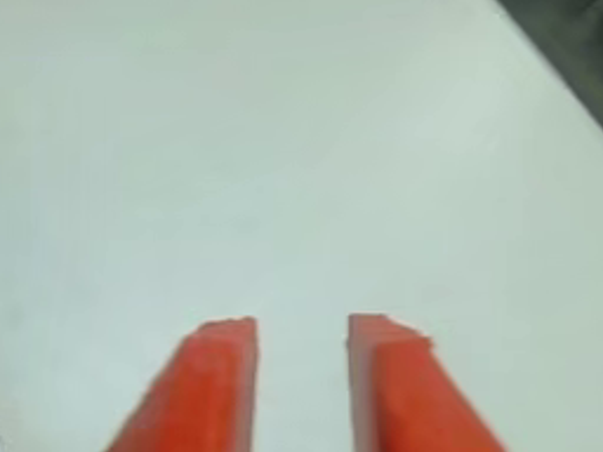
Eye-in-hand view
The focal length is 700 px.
closer one? the surface at (151,41) / the surface at (22,118) surface at (22,118)
How far off is the surface at (502,111) from whoever took this picture? (Unit: centimeters) Number only. 52.3
closest to cam between the surface at (64,38) and the surface at (533,22)? surface at (64,38)
How far does the surface at (368,246) lie from the point of view of this shot? (Unit: centimeters) Number only. 34.8
How much distance separates the camera from the surface at (491,290)? (Unit: centimeters) Number only. 37.9
Measure the straight-line distance from the surface at (533,22) to the surface at (368,246). (Unit: centimeters) Number only. 278.2
